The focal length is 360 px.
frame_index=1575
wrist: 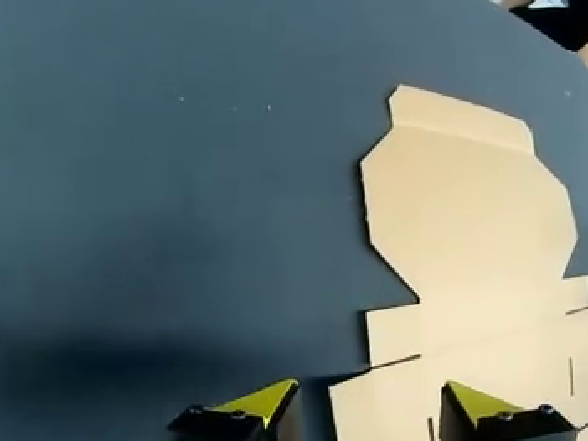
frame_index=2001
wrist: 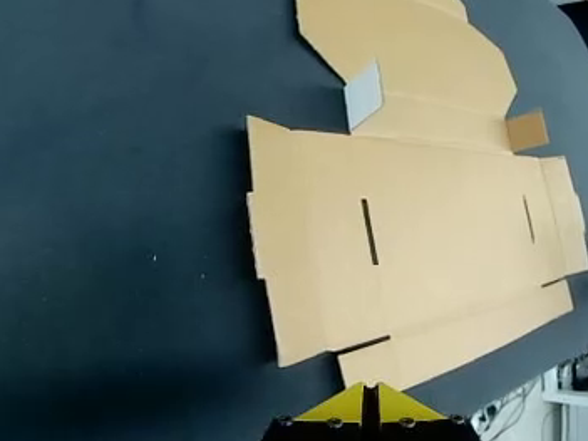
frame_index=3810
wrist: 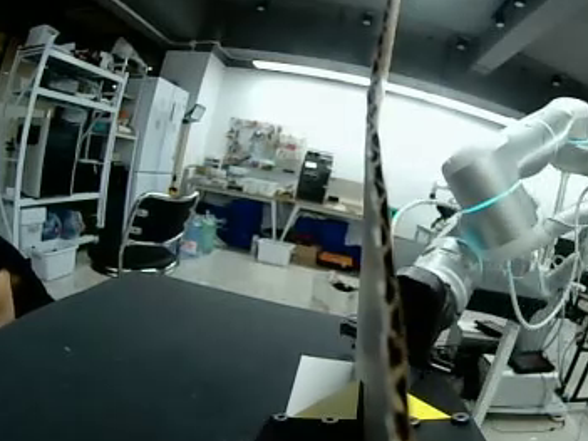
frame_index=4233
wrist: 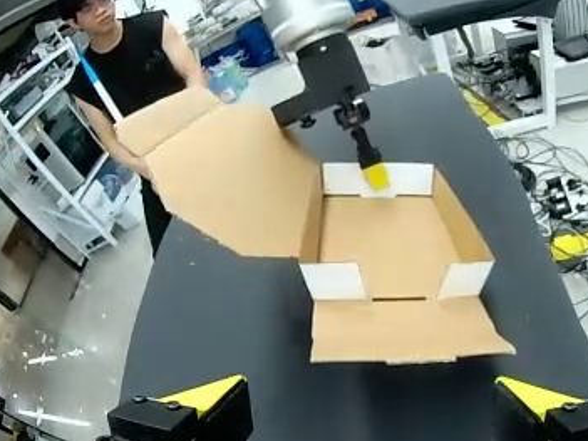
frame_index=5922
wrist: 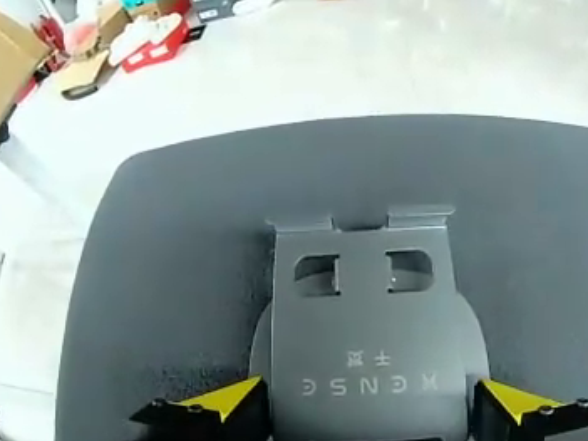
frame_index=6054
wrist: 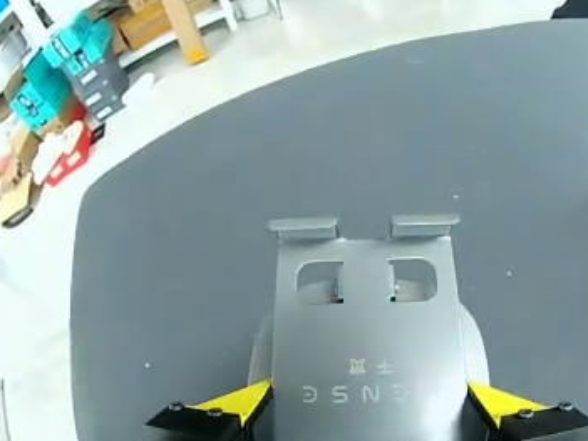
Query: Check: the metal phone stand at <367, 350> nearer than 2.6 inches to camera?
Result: nope
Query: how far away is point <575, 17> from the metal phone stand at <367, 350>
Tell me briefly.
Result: Somewhere around 45.5 inches.
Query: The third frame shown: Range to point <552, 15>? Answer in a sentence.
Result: It's roughly 80.0 inches from the lens.
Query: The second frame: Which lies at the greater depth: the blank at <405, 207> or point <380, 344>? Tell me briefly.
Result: The blank at <405, 207>, I'd say.
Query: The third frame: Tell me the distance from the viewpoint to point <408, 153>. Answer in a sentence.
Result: Its depth is about 178.6 inches.
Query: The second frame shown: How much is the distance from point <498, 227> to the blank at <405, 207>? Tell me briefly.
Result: Around 4.1 inches.
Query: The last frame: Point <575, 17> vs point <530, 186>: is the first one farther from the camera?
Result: yep
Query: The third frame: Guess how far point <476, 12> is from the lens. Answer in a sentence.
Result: The camera is 119.9 inches from point <476, 12>.
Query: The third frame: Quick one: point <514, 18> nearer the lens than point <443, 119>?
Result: yep
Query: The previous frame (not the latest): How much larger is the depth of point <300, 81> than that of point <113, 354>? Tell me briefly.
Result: Roughly 45.4 inches farther from the camera.
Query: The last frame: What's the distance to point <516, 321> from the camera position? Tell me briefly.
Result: Approximately 7.3 inches.
